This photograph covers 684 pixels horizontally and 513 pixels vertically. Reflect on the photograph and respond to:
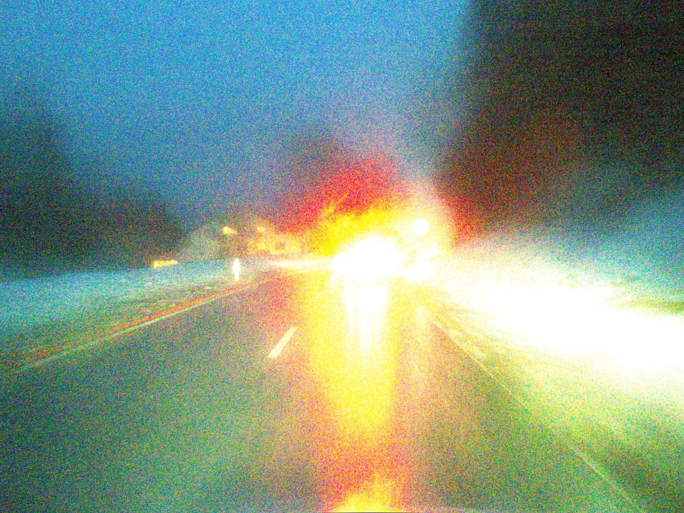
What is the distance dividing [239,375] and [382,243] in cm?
2298

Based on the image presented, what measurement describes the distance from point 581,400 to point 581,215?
12693mm

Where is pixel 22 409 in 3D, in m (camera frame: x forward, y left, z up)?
(6.85, 3.10, -1.42)

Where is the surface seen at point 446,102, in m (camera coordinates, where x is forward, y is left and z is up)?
(37.59, -5.70, 8.02)

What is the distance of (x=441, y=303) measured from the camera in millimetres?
19387

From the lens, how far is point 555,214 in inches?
861

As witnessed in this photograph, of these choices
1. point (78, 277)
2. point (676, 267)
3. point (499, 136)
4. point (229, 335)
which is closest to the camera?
point (676, 267)

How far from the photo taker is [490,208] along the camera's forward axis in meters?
33.6

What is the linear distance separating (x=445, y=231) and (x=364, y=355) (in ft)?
70.1

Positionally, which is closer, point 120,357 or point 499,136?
point 120,357

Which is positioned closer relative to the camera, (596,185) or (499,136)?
(596,185)

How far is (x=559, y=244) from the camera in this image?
56.1 feet

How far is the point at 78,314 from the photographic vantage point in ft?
48.5

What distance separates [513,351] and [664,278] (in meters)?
2.38

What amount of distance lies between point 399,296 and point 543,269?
15385mm

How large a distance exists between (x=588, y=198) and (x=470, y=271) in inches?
286

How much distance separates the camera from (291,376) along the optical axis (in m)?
8.55

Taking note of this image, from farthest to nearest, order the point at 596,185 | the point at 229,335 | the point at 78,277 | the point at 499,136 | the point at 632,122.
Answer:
the point at 499,136 → the point at 78,277 → the point at 596,185 → the point at 632,122 → the point at 229,335

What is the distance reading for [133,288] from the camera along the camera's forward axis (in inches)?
845

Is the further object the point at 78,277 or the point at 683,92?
the point at 78,277

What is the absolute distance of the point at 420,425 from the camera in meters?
6.31

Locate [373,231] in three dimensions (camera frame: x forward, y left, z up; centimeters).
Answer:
(3133, -144, 111)

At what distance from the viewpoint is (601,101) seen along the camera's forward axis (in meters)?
18.2
